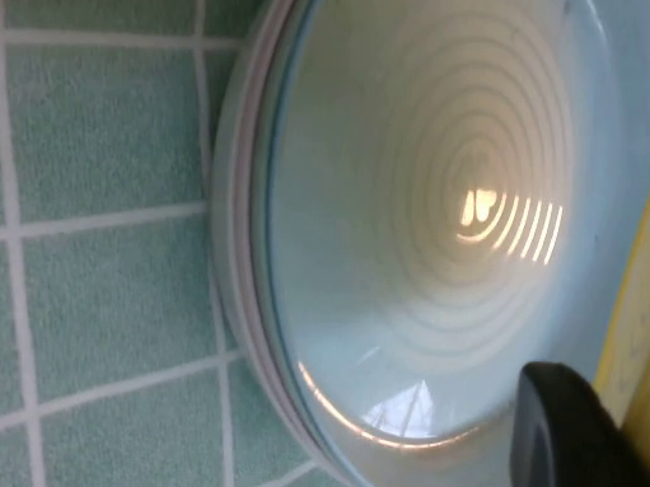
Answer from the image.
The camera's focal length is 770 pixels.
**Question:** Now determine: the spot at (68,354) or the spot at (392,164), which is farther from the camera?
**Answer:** the spot at (392,164)

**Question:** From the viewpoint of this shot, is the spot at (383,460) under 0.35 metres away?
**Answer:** yep

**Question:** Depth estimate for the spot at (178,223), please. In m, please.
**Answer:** approximately 0.181 metres

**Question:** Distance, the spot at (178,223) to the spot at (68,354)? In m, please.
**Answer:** approximately 0.038 metres

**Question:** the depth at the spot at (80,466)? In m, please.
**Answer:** approximately 0.169 metres

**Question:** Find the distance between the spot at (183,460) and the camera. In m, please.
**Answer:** approximately 0.188 metres

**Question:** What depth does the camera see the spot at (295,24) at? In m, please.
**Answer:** approximately 0.169 metres

